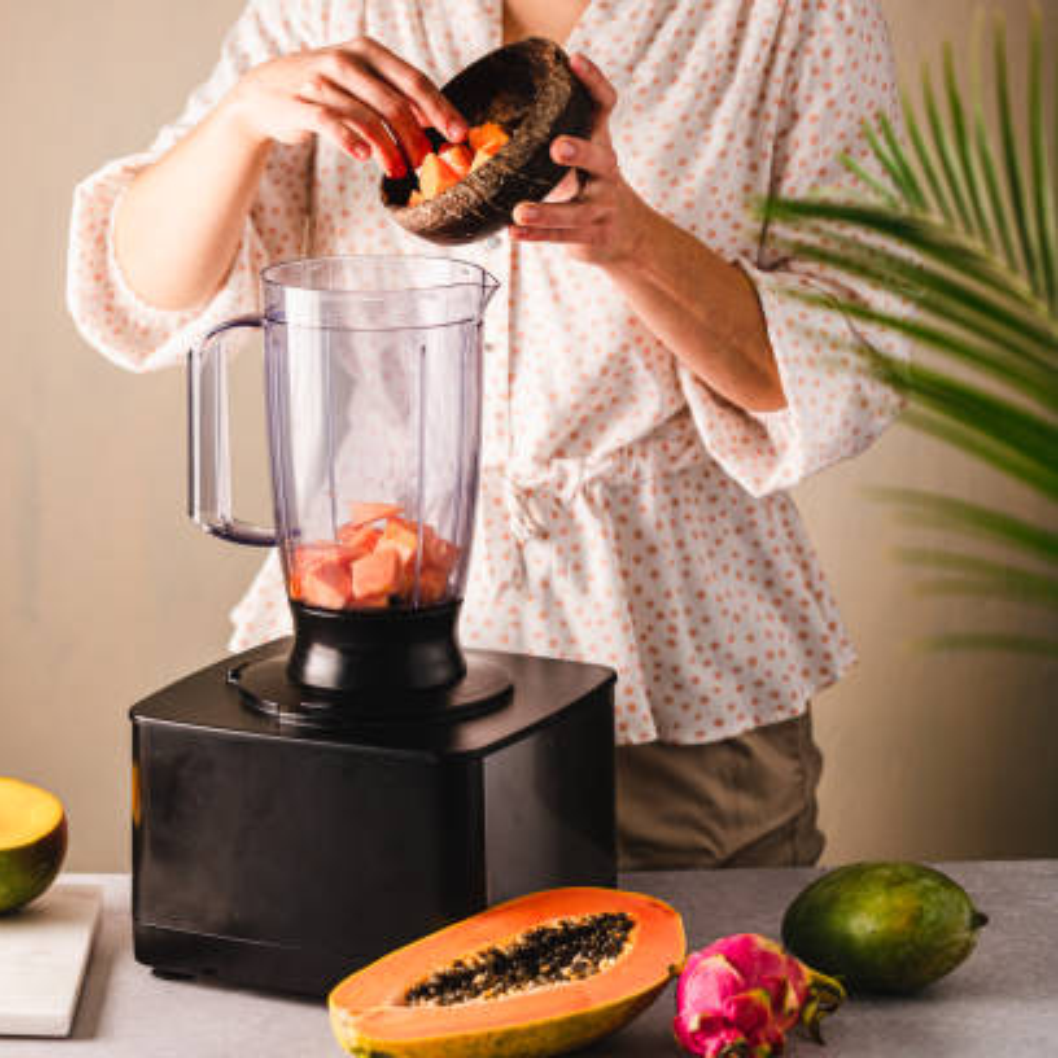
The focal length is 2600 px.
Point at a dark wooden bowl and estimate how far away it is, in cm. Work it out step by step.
Location: (525, 156)
Edge pixels: (429, 239), (564, 53)
Size in pixels = sqrt((564 - 429)**2 + (239 - 53)**2) = 230 px
Physical size ~ 12.8 cm
Depth = focal length * physical size / size in pixels = 2600 * 12.8 / 230 = 144.7 cm
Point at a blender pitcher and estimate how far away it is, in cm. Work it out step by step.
Location: (359, 460)
Edge pixels: (353, 258), (369, 688)
Size in pixels = sqrt((369 - 353)**2 + (688 - 258)**2) = 430 px
Physical size ~ 24.1 cm
Depth = focal length * physical size / size in pixels = 2600 * 24.1 / 430 = 145.7 cm
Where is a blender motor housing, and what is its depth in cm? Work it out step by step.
Location: (356, 818)
Edge pixels: (133, 864), (610, 766)
Size in pixels = sqrt((610 - 133)**2 + (864 - 766)**2) = 487 px
Physical size ~ 26.0 cm
Depth = focal length * physical size / size in pixels = 2600 * 26.0 / 487 = 138.8 cm
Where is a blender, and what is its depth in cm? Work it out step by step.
Location: (366, 667)
Edge pixels: (320, 994), (382, 258)
Size in pixels = sqrt((382 - 320)**2 + (994 - 258)**2) = 739 px
Physical size ~ 40.3 cm
Depth = focal length * physical size / size in pixels = 2600 * 40.3 / 739 = 141.8 cm
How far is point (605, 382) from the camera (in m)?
1.716
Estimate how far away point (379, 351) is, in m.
1.444
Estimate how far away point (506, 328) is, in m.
1.747
